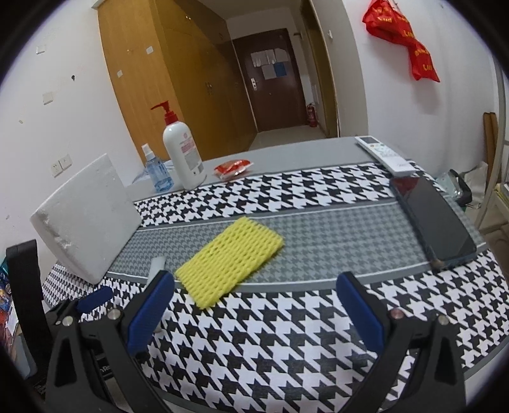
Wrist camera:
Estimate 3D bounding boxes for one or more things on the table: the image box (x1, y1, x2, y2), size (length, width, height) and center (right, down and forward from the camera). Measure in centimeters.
- yellow foam net: [175, 217, 284, 309]; [11.1, 6.2, 1.8]; [-2.7, 5.8, 20.2] cm

